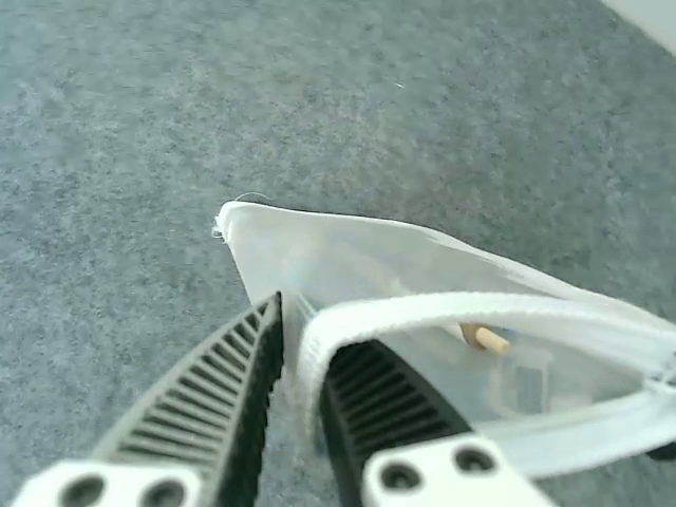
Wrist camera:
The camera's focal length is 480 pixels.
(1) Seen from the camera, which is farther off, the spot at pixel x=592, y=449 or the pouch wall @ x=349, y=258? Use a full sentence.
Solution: Of the two, the spot at pixel x=592, y=449 and the pouch wall @ x=349, y=258, the farther is the pouch wall @ x=349, y=258.
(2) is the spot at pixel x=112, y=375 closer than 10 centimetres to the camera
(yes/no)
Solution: No
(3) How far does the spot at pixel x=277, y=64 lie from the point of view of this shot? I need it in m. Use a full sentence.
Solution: The depth of the spot at pixel x=277, y=64 is 0.303 metres.
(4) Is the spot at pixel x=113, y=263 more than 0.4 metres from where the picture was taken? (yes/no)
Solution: No
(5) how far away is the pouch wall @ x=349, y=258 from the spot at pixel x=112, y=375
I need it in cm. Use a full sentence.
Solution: The spot at pixel x=112, y=375 and the pouch wall @ x=349, y=258 are 15.3 centimetres apart.
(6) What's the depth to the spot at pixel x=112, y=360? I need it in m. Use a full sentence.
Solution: Relative to the camera, the spot at pixel x=112, y=360 sits at a depth of 0.278 metres.
